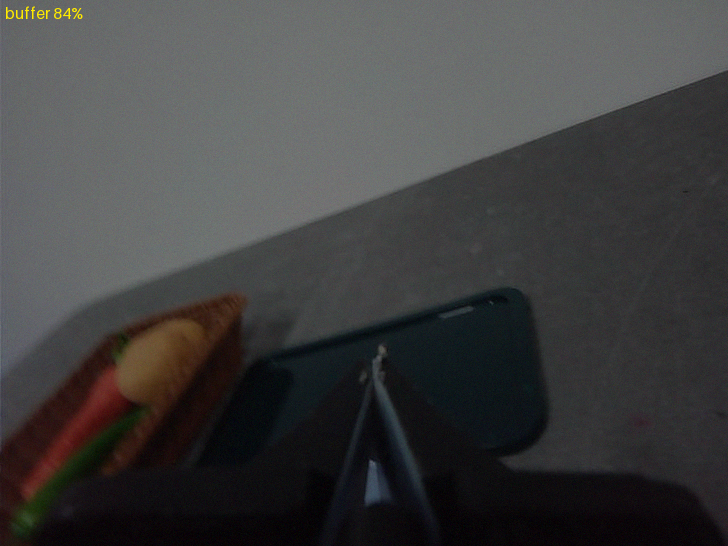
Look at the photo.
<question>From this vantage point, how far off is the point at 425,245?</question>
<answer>56.9 cm.</answer>
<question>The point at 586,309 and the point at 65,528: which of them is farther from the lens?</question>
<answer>The point at 586,309.</answer>
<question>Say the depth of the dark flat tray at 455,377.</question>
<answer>35.8 cm.</answer>
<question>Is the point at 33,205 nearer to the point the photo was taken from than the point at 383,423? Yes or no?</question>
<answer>No.</answer>
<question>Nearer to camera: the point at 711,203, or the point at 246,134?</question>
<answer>The point at 711,203.</answer>
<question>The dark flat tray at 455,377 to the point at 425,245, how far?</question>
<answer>23.5 cm.</answer>
